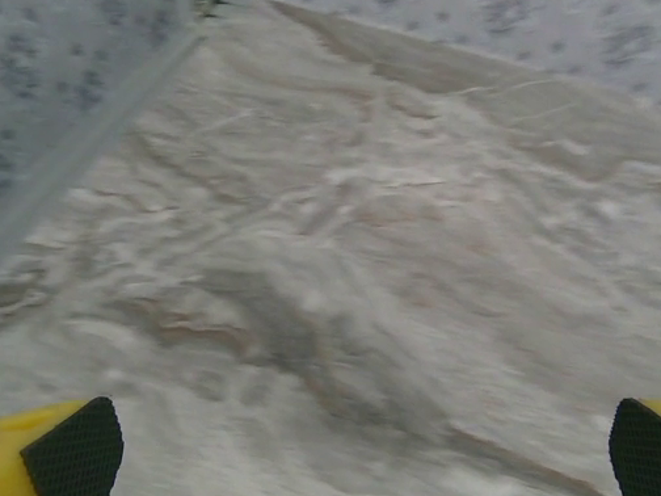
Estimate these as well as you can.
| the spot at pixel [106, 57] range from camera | 46.3cm |
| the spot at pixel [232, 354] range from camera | 29.0cm |
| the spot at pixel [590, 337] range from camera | 31.0cm |
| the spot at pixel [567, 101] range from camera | 45.6cm |
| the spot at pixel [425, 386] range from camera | 28.6cm |
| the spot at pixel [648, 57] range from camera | 45.5cm |
